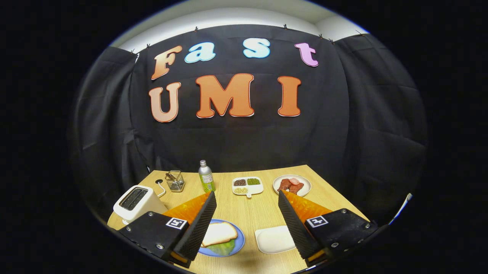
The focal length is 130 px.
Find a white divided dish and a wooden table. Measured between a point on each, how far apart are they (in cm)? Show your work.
White divided dish: pixel (248, 186), depth: about 60.7 cm
Wooden table: pixel (248, 213), depth: about 43.6 cm
Offset across the image: about 7.3 cm
Depth offset = 60.7 - 43.6 = 17.1 cm
Straight-line distance = sqrt(offset across the image^2 + depth offset^2) = sqrt(7.3^2 + 17.1^2) = 18.6 cm
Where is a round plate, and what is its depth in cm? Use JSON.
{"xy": [292, 185], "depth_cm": 57.8}
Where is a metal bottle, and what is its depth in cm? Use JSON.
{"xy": [206, 177], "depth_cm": 53.2}
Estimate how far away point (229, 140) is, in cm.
80.6
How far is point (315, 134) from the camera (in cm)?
80.5
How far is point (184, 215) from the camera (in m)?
0.082
